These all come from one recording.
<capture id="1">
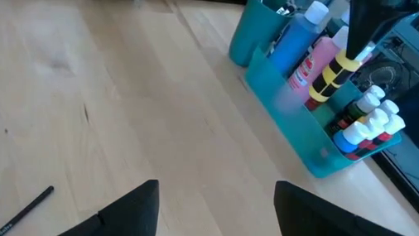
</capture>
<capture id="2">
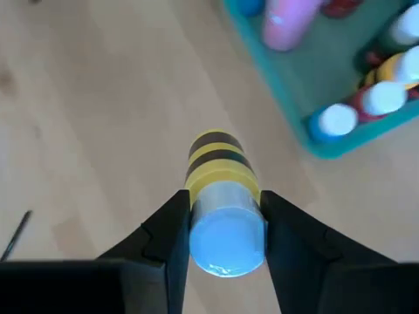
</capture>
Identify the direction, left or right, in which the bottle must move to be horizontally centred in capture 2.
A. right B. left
B
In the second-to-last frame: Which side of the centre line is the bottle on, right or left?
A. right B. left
A
